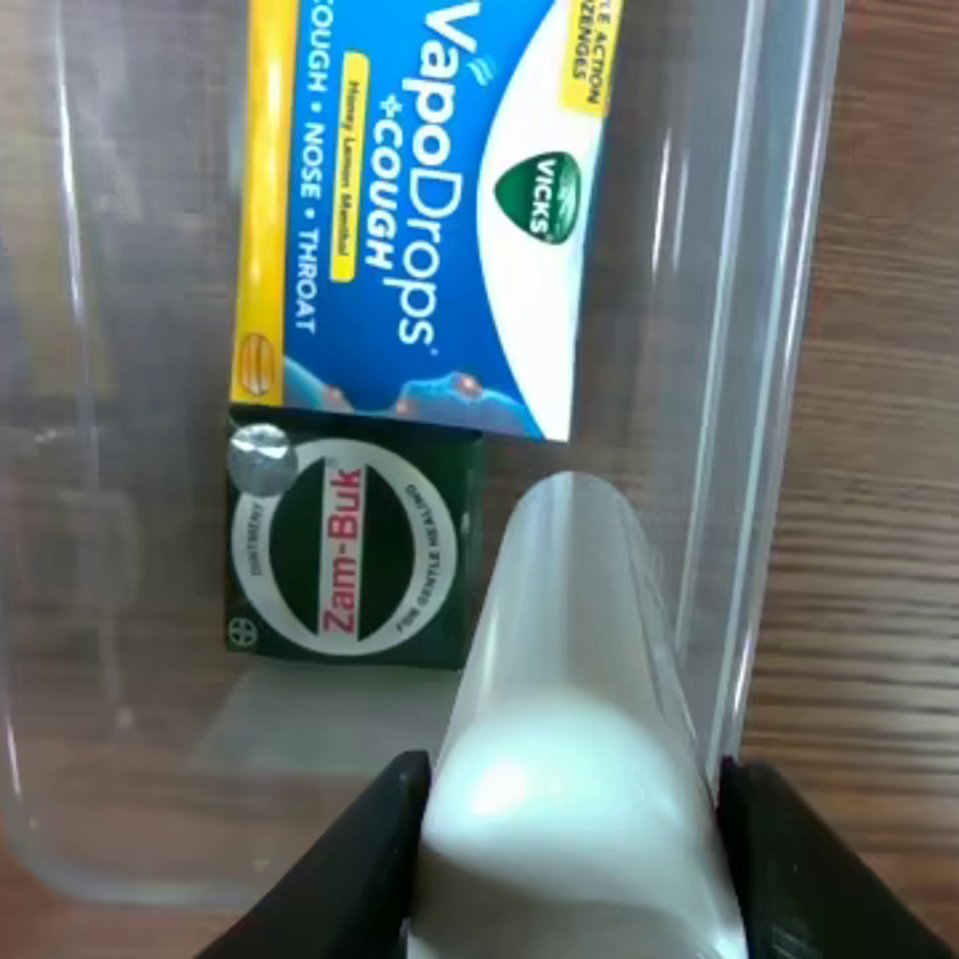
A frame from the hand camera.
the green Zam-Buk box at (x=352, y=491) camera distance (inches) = 8.1
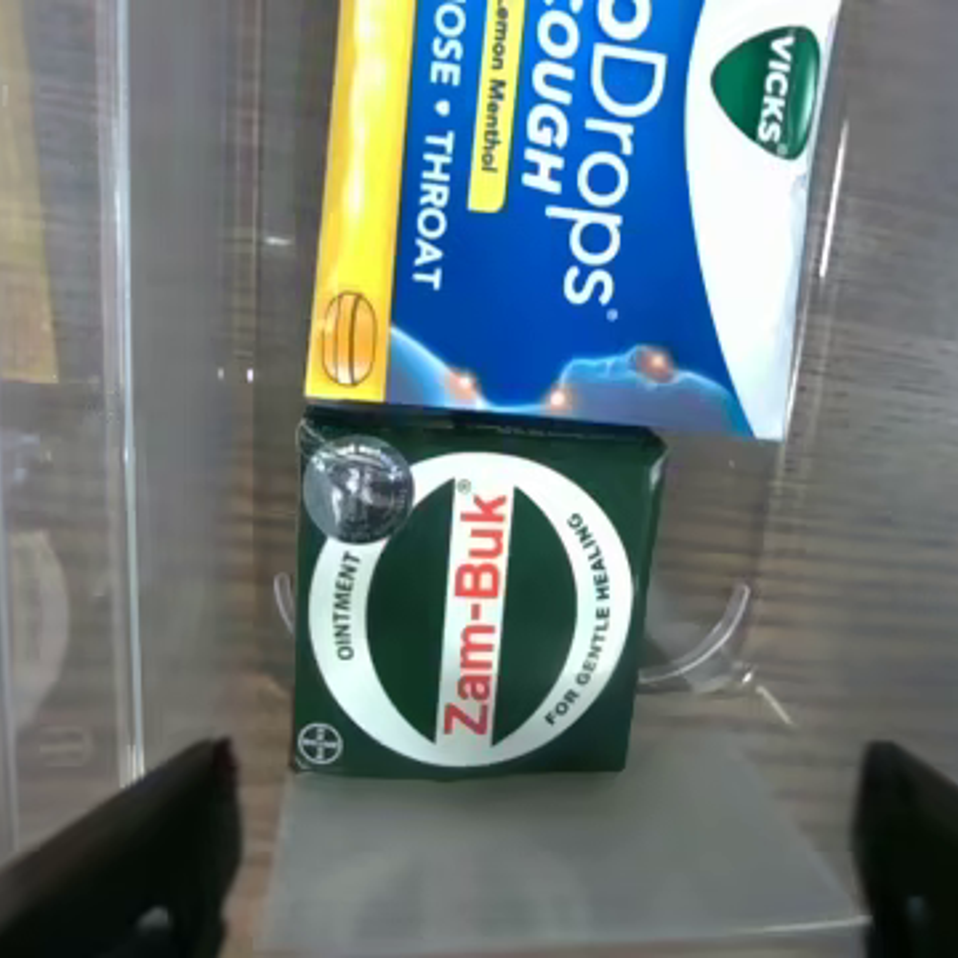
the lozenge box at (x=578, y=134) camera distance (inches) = 5.1
